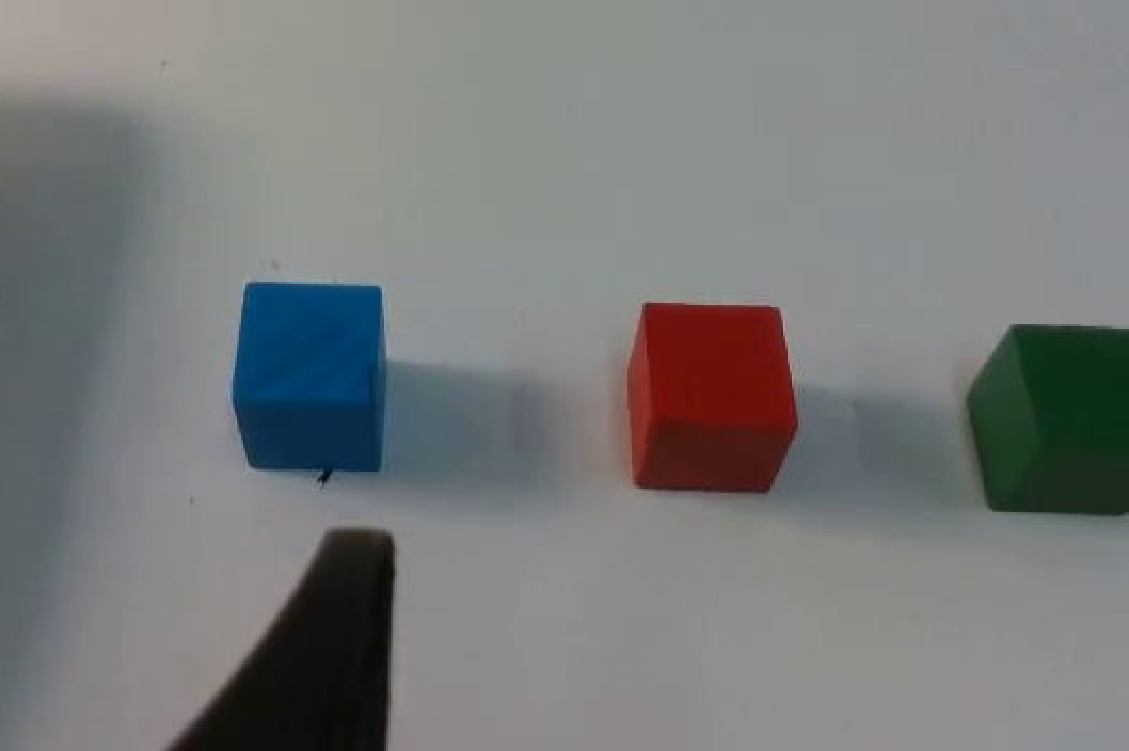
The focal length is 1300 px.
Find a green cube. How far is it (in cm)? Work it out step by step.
Pixel: (1055, 419)
Edges: (1047, 325), (1047, 513)
Apparent span = 513 − 325 = 188 px
Actual span ≈ 6.4 cm
Distance from the camera = focal length × actual span ÷ apparent span = 1300 × 6.4 ÷ 188 = 44.3 cm
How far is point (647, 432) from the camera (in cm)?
42.3
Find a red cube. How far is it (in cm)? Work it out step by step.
Pixel: (713, 395)
Edges: (712, 306), (712, 491)
Apparent span = 491 − 306 = 185 px
Actual span ≈ 6.4 cm
Distance from the camera = focal length × actual span ÷ apparent span = 1300 × 6.4 ÷ 185 = 45.0 cm
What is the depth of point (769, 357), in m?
0.43
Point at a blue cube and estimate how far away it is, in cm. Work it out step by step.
Pixel: (312, 378)
Edges: (305, 469), (311, 284)
Apparent span = √((311 − 305)² + (469 − 284)²) = 185 px
Actual span ≈ 6.4 cm
Distance from the camera = focal length × actual span ÷ apparent span = 1300 × 6.4 ÷ 185 = 45.0 cm
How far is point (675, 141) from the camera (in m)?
0.55
